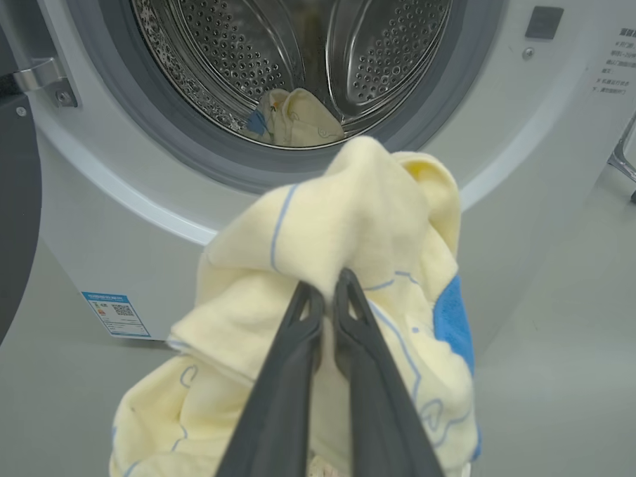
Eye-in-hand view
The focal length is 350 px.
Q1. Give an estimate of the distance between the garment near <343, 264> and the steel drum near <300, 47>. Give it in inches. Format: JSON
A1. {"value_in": 22.1}

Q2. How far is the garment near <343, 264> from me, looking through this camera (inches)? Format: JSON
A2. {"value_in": 3.9}

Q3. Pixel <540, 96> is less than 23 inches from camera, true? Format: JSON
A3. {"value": true}

